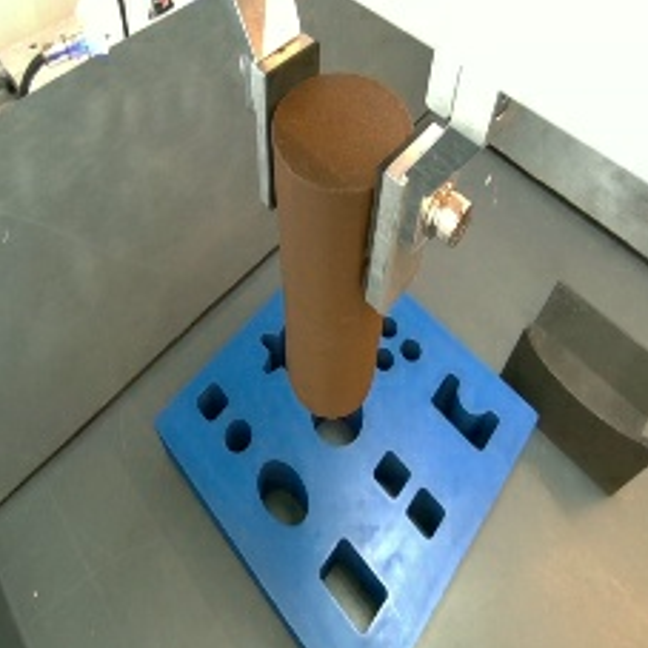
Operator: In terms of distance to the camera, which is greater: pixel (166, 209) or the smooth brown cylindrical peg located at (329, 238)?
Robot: I'd go with pixel (166, 209).
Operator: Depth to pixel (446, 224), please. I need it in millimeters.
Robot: The camera is 116 mm from pixel (446, 224).
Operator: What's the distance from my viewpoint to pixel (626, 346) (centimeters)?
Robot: I'd estimate 44 cm.
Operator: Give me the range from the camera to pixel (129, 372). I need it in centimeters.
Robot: Its depth is about 43 cm.
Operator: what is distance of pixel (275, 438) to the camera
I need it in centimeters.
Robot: The camera is 36 cm from pixel (275, 438).
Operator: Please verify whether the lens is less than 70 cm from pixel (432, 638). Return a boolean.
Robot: true
